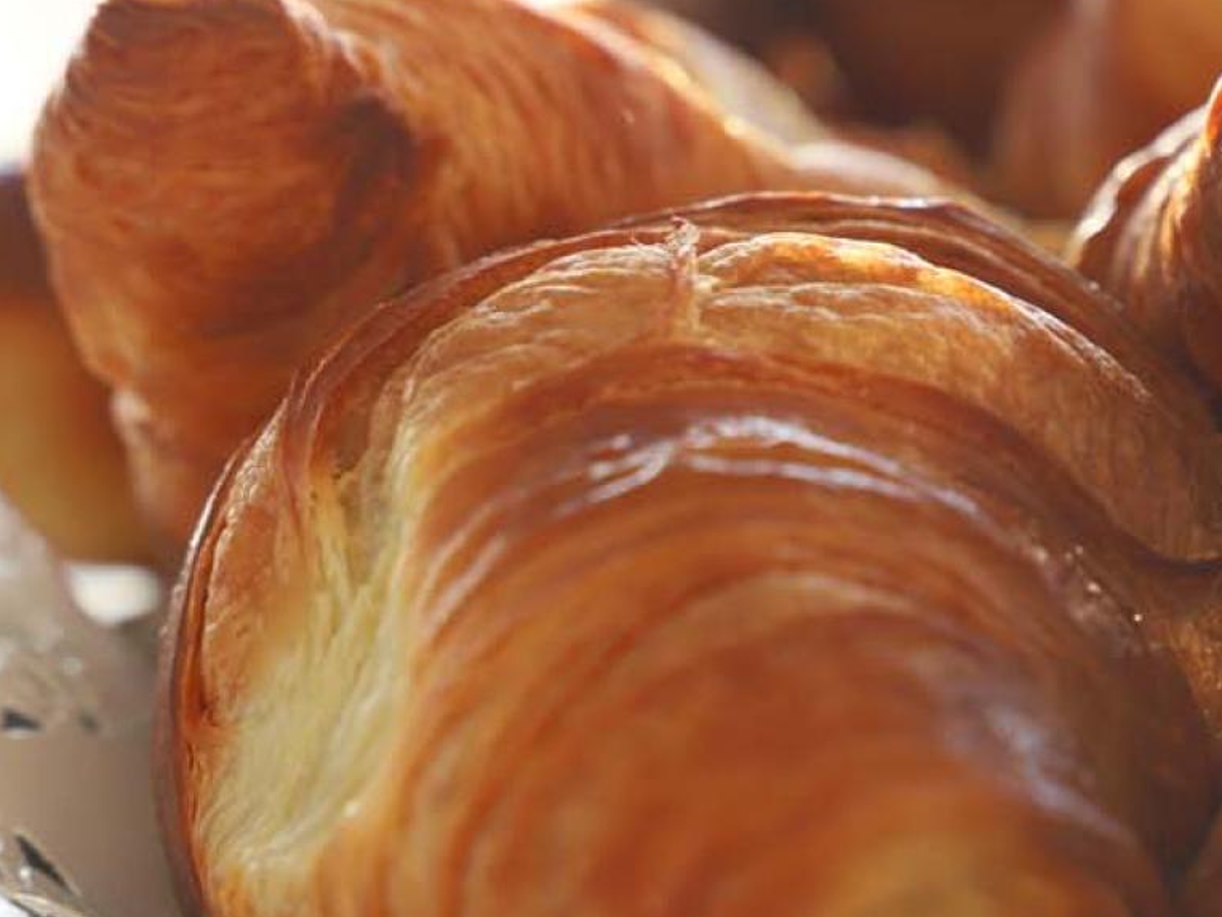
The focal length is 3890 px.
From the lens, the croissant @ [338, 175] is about fourteen inches away.
